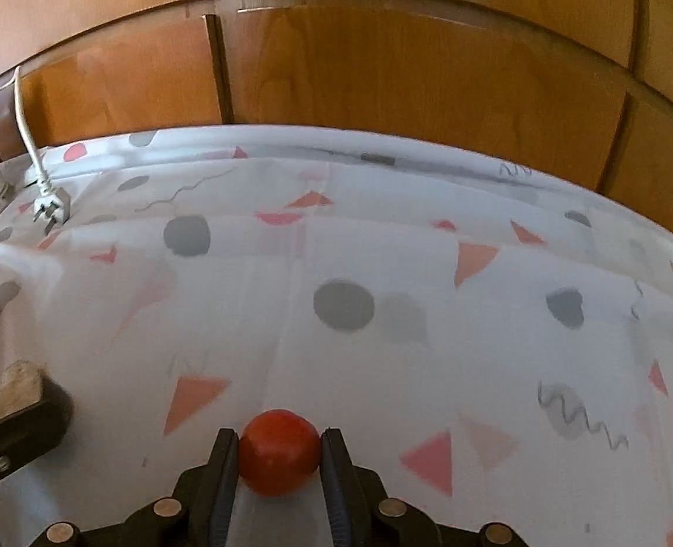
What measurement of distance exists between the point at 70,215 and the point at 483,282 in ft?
1.052

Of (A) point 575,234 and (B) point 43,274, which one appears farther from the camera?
(A) point 575,234

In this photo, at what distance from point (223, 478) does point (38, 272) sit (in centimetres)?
19.9

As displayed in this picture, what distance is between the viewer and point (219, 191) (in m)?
0.256

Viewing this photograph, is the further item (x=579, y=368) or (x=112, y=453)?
(x=579, y=368)

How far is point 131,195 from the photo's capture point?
26.4cm

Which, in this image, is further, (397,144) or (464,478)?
(397,144)

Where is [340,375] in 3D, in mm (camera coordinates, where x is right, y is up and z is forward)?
(2, -44, 151)

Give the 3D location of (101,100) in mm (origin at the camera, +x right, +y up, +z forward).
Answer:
(-240, 206, 301)

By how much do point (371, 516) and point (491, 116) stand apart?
328mm

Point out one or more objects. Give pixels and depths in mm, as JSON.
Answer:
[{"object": "tan fruit", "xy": [19, 384], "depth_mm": 97}, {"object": "red tomato-like fruit", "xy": [279, 451], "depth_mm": 100}, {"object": "cloth-covered table", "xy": [404, 315], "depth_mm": 178}]

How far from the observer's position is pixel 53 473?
0.313 feet

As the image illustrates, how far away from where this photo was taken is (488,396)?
0.149 meters

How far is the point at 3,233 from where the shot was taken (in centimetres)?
23.4

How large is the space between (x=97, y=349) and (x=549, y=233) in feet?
1.031

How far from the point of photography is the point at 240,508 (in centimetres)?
10.4

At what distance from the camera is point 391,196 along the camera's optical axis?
0.843ft

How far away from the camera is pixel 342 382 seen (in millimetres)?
148
